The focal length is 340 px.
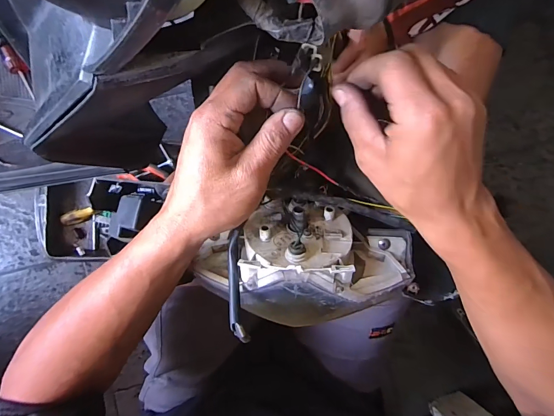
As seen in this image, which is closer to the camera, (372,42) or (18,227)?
(372,42)

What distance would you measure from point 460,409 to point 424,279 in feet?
1.81

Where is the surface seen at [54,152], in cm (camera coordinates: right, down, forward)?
(-22.8, -5.7, 34.7)

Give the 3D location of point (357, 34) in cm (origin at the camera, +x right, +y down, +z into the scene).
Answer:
(11.6, -24.8, 48.6)

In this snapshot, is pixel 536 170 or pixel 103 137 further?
pixel 536 170

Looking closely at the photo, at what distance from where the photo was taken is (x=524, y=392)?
0.29 metres

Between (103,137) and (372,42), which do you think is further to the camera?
(372,42)

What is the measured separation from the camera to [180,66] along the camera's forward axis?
0.22 m

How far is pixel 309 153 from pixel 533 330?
0.843 feet

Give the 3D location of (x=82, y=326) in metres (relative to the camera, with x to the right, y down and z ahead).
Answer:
(-0.153, 0.093, 0.267)

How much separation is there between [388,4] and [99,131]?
0.33m

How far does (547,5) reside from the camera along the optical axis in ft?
2.73

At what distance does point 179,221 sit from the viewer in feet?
0.80

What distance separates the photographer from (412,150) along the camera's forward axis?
220 mm

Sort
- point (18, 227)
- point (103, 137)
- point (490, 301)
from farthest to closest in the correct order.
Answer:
point (18, 227) → point (103, 137) → point (490, 301)

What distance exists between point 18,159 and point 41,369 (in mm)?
314

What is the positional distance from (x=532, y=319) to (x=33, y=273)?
2.723 feet

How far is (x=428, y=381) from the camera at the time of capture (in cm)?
76.2

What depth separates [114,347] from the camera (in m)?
0.29

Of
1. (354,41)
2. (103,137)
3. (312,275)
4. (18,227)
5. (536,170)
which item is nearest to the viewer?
(312,275)

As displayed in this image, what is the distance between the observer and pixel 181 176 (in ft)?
0.78

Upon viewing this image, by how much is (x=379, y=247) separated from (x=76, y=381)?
0.947 feet

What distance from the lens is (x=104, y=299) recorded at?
26.6 cm
